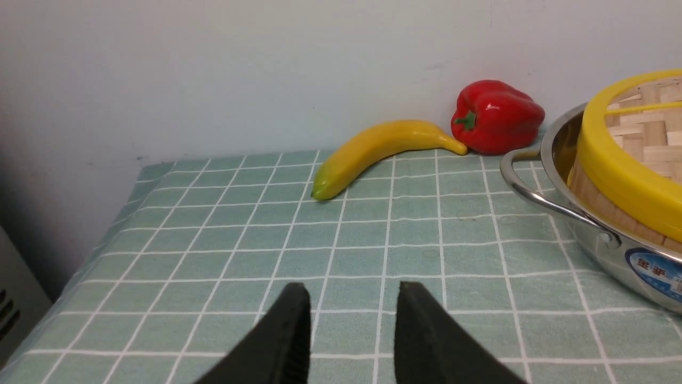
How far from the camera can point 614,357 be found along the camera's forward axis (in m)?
0.301

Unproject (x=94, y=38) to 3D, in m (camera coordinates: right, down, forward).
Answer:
(-0.273, -0.175, 0.530)

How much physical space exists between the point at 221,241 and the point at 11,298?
32.1cm

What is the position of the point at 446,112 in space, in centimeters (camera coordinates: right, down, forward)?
(11.8, -9.8, 55.2)

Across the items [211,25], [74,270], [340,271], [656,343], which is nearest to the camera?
[656,343]

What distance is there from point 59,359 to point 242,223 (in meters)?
0.186

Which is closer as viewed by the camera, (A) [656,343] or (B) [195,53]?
(A) [656,343]

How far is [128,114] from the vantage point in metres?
0.581

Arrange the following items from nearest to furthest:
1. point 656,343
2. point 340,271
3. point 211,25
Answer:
point 656,343 < point 340,271 < point 211,25

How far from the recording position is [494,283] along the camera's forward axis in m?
0.366

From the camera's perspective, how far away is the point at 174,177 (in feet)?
1.880

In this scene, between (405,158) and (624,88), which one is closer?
(624,88)

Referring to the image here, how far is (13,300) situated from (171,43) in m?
0.364

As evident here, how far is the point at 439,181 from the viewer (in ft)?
1.602

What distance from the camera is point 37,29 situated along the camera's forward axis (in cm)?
52.7

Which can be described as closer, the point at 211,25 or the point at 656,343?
the point at 656,343

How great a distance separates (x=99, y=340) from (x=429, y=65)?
0.406m

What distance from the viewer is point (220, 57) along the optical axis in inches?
20.97

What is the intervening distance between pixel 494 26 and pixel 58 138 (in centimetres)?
53.3

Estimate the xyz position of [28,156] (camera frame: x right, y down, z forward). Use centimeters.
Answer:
(-40.6, -5.4, 62.3)

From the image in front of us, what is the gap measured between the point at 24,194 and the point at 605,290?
0.699 meters

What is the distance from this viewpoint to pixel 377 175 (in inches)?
20.19

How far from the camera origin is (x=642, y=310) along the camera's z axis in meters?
0.325
